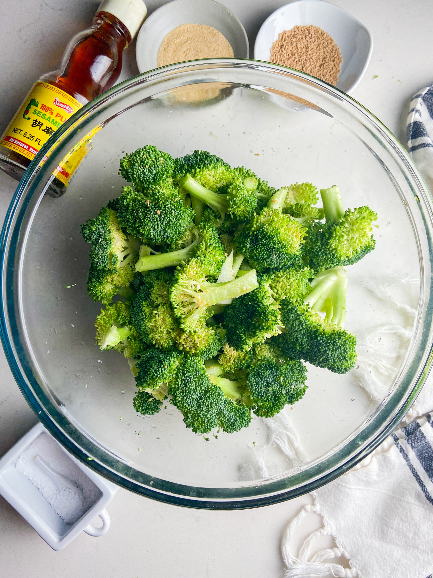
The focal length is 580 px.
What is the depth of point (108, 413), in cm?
39.1
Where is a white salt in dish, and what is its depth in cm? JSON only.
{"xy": [54, 489], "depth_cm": 44.1}
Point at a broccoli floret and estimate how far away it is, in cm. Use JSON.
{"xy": [317, 327], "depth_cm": 35.6}
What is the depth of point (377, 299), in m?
0.41
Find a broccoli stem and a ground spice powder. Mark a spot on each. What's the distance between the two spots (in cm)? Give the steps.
Broccoli stem: at (166, 258), depth ≈ 34.8 cm
Ground spice powder: at (193, 44), depth ≈ 45.0 cm
Offset in the image plane ≈ 17.2 cm
Depth offset = 45.0 − 34.8 = 10.2 cm
Distance = √(offset in the image plane² + depth offset²) = √(17.2² + 10.2²) = 20.0 cm
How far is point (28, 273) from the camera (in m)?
0.38
